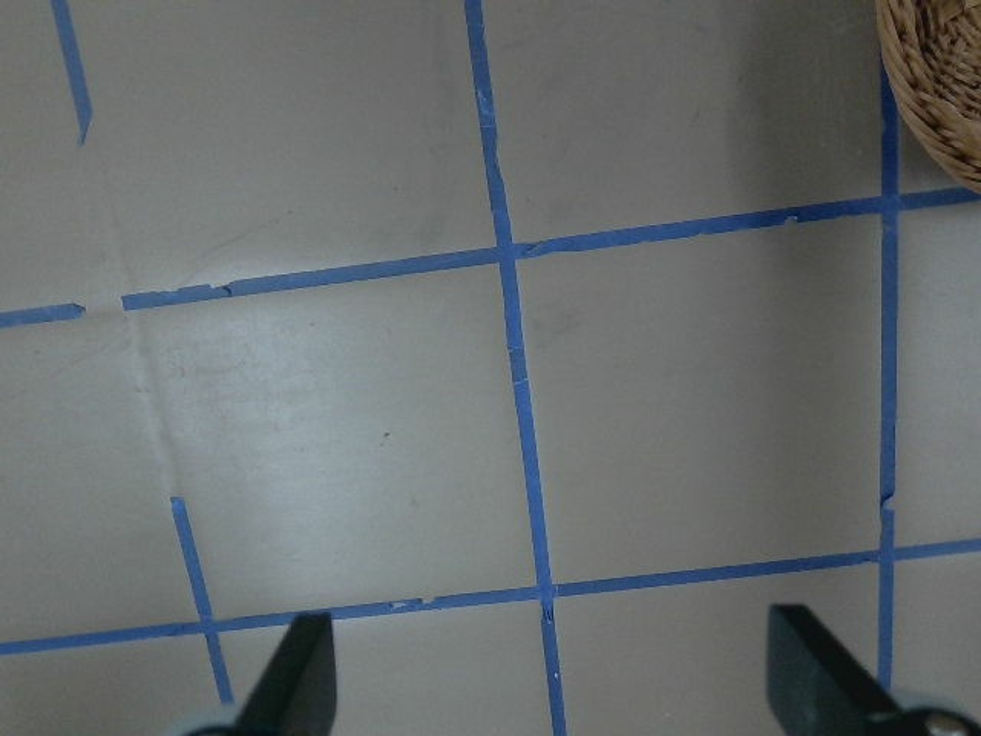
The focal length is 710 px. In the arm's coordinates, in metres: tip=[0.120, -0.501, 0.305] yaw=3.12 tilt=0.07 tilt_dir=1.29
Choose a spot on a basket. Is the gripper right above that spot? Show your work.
Basket: at (931, 37)
Going straight down, the gripper lands at: (524, 377)
Offset right in the image ≈ 0.230 m
Offset up in the image ≈ 0.193 m
Image right, in the arm's axes = (cos(yaw), sin(yaw)) = (cos(3.12), sin(3.12)) = (-1.000, 0.022)
Image up, in the arm's axes = (-sin(yaw), cos(yaw)) = (-0.022, -1.000)
Move = offset right × image right + offset up × image up = 0.230 × (-1.000, 0.022) + 0.193 × (-0.022, -1.000) = (-0.234, -0.188) m
New position = tip + move = (0.120, -0.501) + (-0.234, -0.188) = (-0.114, -0.689) m
Length of the move = √((-0.234)² + (-0.188)²) = 0.300 m
Lined up (within 0.02 m)? 0.300 ≥ 0.02, so no
